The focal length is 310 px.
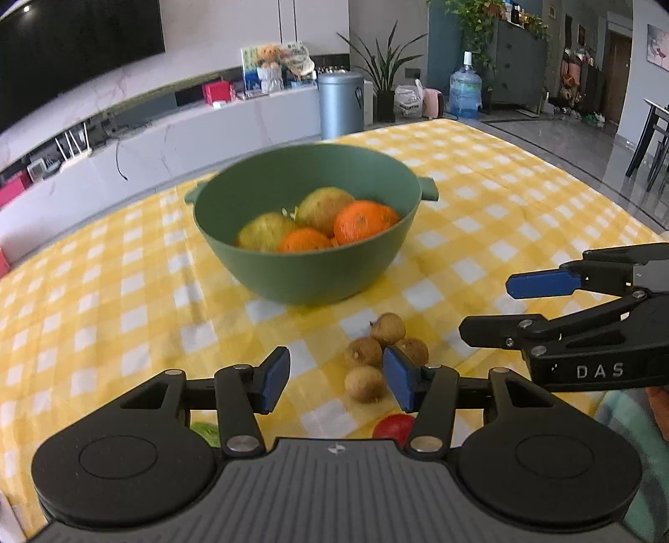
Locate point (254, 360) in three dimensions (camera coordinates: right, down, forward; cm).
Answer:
(-6.1, 6.1, 22.4)

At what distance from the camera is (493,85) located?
2119 mm

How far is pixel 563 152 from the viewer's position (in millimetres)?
1811

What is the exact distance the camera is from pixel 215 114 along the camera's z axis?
4.425 feet

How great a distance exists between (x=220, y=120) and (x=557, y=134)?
288.0 cm

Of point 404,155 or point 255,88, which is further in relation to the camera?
point 255,88

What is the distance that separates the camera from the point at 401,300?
26.3 centimetres

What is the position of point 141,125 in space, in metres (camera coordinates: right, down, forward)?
(-1.060, -0.838, 1.314)

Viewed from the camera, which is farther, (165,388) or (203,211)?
(203,211)

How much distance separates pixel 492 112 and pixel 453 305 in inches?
118.12

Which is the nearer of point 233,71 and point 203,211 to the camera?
point 203,211

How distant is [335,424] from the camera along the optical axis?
0.19 m

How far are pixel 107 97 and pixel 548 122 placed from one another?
385.5cm

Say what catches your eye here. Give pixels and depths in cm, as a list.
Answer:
- red fruit [395,428]: 16.4 cm
- green bowl [307,272]: 20.1 cm

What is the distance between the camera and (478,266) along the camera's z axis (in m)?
0.29

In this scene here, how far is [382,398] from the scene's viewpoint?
20.0cm

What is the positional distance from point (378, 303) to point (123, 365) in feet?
0.75

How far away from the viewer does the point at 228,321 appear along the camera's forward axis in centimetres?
25.1
